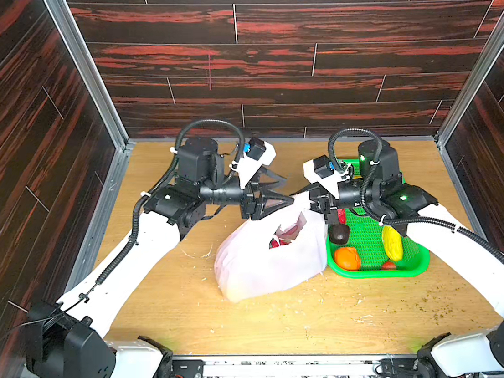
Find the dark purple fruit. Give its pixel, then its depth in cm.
(338, 234), 92.5 cm
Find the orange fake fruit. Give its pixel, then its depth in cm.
(347, 258), 86.7 cm
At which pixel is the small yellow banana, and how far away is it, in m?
(393, 249), 0.897 m
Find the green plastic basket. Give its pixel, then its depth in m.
(372, 249), 0.940 m
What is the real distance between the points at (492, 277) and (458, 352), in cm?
21.8
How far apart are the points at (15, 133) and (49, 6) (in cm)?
35.6
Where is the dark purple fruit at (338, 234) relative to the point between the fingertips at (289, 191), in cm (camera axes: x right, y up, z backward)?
15.5, -13.4, -25.3
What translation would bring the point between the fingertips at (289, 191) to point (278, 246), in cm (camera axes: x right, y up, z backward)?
-2.2, -11.4, -1.1
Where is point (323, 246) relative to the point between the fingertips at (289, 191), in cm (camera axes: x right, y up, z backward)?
8.2, -12.9, -7.7
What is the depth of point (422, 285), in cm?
88.7
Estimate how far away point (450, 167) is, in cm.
119.7
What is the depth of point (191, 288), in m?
0.884
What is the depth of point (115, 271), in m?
0.453
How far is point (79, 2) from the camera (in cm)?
86.1
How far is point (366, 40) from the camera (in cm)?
94.4
